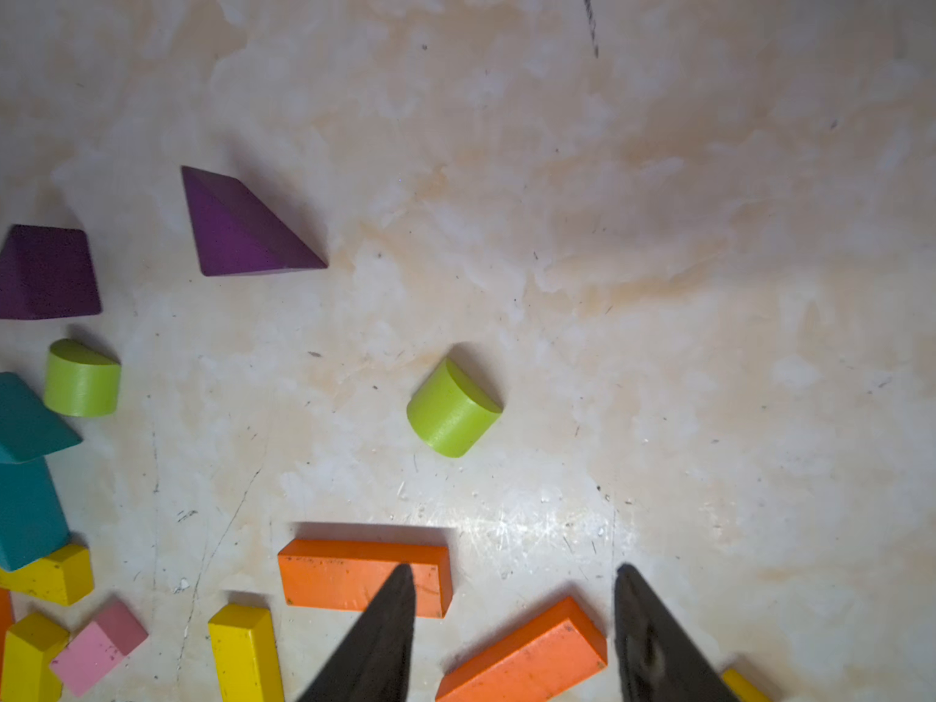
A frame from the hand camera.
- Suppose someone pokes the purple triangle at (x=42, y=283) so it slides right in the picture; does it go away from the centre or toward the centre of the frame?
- toward the centre
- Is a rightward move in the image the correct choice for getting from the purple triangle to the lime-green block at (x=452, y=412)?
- yes
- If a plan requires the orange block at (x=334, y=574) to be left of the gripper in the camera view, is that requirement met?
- yes
